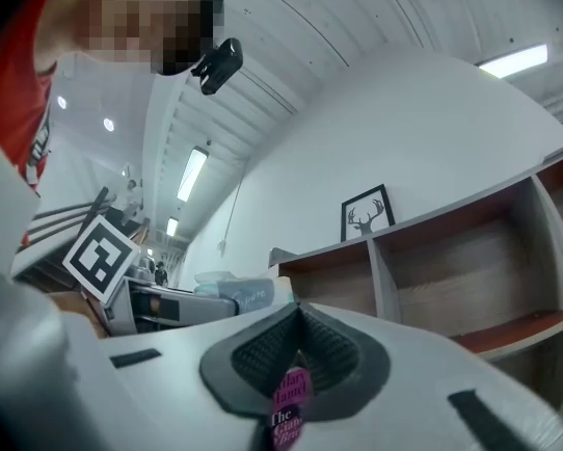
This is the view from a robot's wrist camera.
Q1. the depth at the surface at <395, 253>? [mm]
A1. Somewhere near 309 millimeters.

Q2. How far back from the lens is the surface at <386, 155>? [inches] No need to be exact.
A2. It's about 17 inches away.

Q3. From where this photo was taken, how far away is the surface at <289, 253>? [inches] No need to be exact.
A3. It's roughly 21 inches from the lens.

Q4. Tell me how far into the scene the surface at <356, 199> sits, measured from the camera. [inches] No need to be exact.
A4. 18 inches from the camera.

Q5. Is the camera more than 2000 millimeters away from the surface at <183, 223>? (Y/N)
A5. Y.

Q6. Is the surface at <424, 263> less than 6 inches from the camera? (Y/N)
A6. N.

